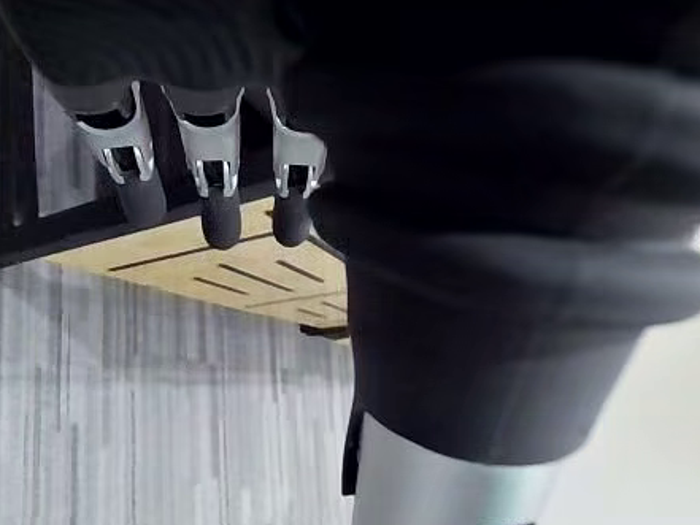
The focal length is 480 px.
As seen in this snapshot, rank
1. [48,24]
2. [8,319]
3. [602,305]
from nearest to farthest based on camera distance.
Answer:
[602,305]
[48,24]
[8,319]

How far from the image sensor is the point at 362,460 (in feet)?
0.206

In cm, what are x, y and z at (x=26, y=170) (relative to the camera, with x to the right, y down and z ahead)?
(-51.4, -14.6, 73.4)

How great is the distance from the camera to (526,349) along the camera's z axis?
0.052 metres

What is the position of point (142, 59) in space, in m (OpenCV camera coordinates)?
(-0.036, -0.035, 0.082)

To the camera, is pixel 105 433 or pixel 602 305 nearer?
pixel 602 305

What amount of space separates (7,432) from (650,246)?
86.6 cm

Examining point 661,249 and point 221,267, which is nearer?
point 661,249

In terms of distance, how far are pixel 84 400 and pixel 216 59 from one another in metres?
0.885

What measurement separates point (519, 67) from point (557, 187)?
1.3 centimetres

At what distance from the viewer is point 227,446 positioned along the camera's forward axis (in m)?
1.136

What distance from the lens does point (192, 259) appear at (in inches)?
31.07

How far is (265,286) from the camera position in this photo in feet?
3.280

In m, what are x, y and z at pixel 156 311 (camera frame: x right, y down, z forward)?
(-0.416, 0.105, 0.990)

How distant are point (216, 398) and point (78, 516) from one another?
0.419 m

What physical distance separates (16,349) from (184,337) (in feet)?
1.264

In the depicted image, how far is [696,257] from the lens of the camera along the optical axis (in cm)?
6.0

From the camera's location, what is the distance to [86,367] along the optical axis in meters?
0.807

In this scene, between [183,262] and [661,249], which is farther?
[183,262]

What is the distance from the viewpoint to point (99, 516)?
2.536 ft

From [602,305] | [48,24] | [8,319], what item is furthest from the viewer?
[8,319]

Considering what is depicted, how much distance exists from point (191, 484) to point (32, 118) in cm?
77.8

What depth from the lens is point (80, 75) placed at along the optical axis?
8.9cm
